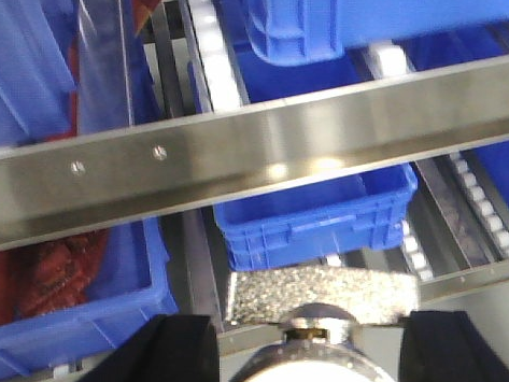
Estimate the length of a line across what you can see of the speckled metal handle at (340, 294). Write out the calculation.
Physical size ~ 4.9 cm
Edges: (228, 294), (419, 294)
Size in the image = 419 - 228 = 191 px
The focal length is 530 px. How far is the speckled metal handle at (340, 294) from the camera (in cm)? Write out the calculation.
Depth = focal length * physical size / size in the image = 530 * 4.9 / 191 = 13.6 cm
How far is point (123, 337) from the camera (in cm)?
83.3
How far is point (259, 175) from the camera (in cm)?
45.7
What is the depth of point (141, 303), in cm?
74.7
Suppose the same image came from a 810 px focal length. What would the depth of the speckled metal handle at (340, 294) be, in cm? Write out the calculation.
Depth = focal length * physical size / size in the image = 810 * 4.9 / 191 = 20.8 cm
